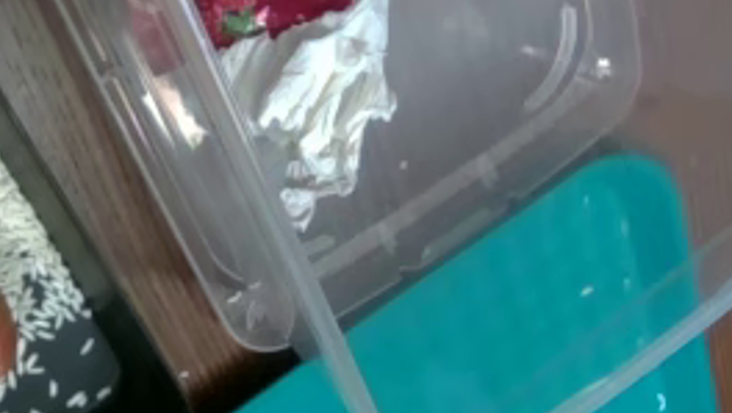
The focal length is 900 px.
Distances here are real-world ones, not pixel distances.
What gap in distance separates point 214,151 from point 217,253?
104 mm

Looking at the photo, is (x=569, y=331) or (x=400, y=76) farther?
(x=569, y=331)

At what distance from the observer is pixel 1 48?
24.2 cm

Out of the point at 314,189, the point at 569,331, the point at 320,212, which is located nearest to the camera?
the point at 314,189

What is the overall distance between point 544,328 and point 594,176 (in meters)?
0.071

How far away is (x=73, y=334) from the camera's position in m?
0.282

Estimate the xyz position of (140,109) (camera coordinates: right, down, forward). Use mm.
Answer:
(-69, -30, 269)

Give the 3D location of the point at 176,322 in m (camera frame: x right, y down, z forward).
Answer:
(-0.066, 0.040, 0.307)

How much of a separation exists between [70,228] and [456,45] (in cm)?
15.0

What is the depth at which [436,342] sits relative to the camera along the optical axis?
1.235 ft

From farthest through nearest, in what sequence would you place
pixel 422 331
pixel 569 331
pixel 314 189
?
pixel 569 331 > pixel 422 331 > pixel 314 189

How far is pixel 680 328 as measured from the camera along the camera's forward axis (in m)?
0.280

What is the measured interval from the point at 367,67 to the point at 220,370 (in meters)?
0.129

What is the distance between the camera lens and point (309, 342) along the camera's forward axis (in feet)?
0.732

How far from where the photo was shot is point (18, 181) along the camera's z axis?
25.5 centimetres

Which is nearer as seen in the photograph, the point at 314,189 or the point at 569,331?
the point at 314,189

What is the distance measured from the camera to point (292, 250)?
0.196 m

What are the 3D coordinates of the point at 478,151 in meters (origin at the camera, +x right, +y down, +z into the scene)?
(0.040, -0.021, 0.350)

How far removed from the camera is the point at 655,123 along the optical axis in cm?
38.9

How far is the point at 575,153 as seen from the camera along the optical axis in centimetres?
37.2

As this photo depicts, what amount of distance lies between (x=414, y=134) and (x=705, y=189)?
0.481 ft

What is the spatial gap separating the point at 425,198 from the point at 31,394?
0.518ft
